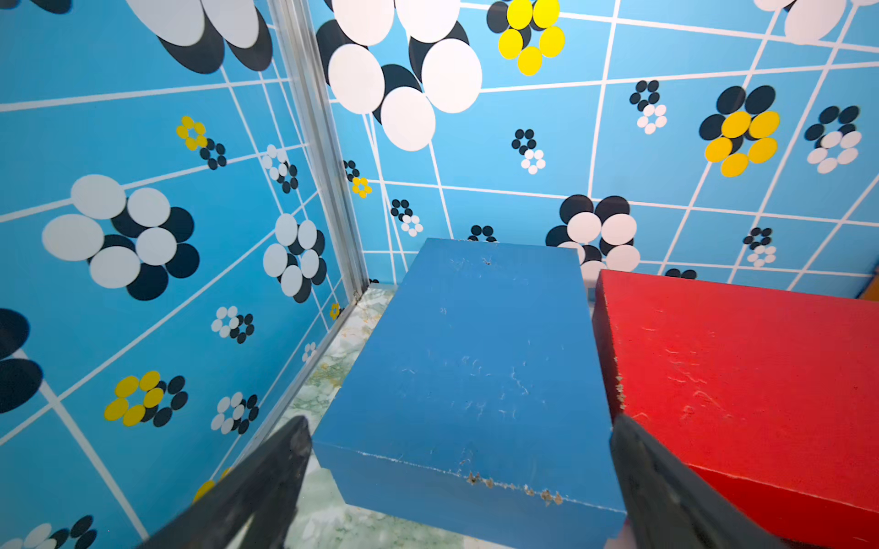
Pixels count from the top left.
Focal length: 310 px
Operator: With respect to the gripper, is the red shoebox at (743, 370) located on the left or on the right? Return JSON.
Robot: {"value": "right"}
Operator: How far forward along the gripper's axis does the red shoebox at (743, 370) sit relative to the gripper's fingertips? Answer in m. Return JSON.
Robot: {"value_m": 0.157}
